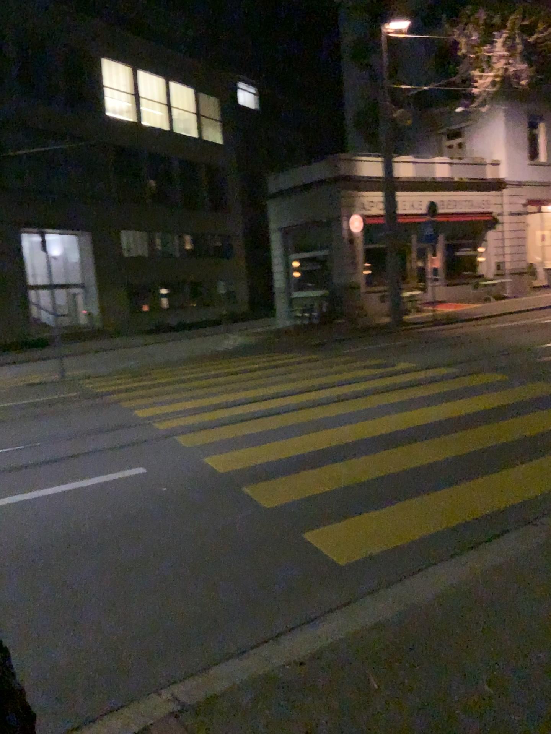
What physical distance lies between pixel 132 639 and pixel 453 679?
5.21 feet

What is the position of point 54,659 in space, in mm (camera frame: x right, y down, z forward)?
(-1072, 1467, 2996)

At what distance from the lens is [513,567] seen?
11.5ft

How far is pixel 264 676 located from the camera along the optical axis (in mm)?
2633

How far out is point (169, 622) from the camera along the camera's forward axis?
327cm

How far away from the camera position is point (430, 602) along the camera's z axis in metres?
3.19

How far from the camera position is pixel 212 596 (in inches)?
138

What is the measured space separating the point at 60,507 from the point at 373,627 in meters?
2.91

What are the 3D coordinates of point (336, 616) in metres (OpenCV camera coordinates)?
(0.32, 1.33, 3.17)

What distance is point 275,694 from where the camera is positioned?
2.51 meters

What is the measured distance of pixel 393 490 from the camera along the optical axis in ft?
15.9

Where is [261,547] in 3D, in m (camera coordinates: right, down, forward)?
(-0.09, 1.25, 4.07)

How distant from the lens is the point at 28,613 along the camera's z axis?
341cm

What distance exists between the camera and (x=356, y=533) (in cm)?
416
